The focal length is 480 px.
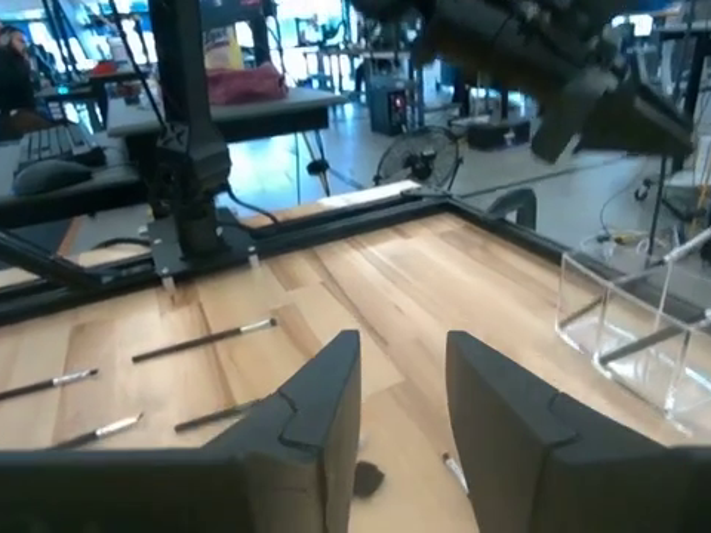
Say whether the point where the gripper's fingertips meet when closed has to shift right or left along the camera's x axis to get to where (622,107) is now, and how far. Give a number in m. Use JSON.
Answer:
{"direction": "right", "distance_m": 0.167}

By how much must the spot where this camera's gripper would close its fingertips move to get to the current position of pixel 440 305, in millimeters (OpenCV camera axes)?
(77, 22, 389)

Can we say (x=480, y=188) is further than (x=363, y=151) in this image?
No

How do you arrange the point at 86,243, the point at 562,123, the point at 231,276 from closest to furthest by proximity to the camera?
the point at 562,123 → the point at 231,276 → the point at 86,243

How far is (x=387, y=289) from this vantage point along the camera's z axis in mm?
539

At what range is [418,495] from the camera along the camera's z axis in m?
0.300

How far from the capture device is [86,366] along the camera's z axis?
453 millimetres

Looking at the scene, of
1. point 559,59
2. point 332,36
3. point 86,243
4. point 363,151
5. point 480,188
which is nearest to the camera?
point 559,59

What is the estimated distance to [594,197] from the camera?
9.766 ft

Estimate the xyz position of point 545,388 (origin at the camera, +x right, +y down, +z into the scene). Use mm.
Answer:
(30, 19, 76)

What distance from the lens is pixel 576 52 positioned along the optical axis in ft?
1.081

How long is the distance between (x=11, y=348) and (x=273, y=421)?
54.9cm

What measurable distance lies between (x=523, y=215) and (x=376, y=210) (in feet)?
0.697

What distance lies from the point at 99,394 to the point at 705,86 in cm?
373.4

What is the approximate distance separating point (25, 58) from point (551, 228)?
3.673 meters

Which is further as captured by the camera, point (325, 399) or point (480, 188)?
point (480, 188)

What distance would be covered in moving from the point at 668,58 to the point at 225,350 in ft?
14.149

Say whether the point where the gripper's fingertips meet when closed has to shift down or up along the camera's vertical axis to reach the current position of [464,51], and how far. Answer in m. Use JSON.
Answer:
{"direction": "up", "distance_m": 0.181}

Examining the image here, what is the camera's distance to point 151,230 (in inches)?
26.92

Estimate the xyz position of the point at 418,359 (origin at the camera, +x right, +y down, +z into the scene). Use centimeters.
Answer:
(5.6, 8.2, 42.3)

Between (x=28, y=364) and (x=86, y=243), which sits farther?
(x=86, y=243)

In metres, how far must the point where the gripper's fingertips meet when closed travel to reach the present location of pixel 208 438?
0.300

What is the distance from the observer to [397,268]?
58.2cm

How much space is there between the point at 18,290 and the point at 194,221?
21.6 centimetres

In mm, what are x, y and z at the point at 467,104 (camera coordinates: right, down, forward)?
(1111, -1603, 4723)

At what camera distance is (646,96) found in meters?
0.333

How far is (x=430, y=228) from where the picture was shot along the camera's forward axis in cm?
68.1
